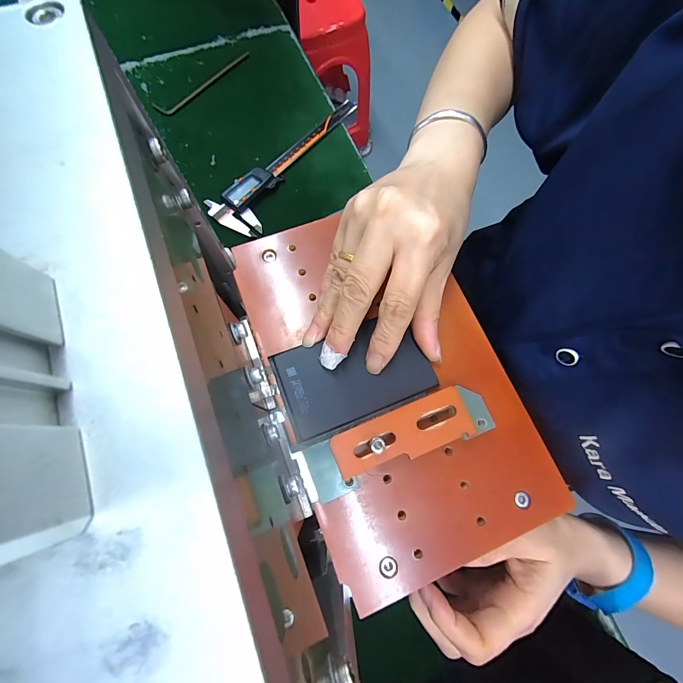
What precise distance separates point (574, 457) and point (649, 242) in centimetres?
12.7

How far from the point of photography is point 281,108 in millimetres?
412

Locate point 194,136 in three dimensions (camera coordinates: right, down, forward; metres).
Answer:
(-0.179, -0.249, 0.389)

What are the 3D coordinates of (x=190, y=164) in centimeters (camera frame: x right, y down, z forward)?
(-17.9, -20.9, 37.8)

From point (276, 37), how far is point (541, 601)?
2.174 ft

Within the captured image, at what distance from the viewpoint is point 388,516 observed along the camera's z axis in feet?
0.583

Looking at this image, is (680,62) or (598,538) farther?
(598,538)

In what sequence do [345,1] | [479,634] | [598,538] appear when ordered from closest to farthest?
[479,634], [598,538], [345,1]

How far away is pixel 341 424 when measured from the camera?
0.603 ft

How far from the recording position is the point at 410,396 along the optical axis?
0.628 ft

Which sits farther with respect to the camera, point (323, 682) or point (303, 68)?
point (303, 68)

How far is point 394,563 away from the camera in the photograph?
0.171 meters

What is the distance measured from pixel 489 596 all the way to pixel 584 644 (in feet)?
0.289

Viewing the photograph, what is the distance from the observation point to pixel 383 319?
0.580 feet

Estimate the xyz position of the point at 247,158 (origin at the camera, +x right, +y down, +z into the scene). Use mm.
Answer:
(-113, -220, 386)

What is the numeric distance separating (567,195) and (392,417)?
6.39 inches

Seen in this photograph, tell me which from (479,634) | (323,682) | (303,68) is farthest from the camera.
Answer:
(303,68)

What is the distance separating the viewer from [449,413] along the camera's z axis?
7.20 inches

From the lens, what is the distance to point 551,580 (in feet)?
0.639

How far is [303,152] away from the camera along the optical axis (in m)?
0.382

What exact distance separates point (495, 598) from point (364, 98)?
1.359m

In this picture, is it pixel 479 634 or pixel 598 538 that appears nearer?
pixel 479 634
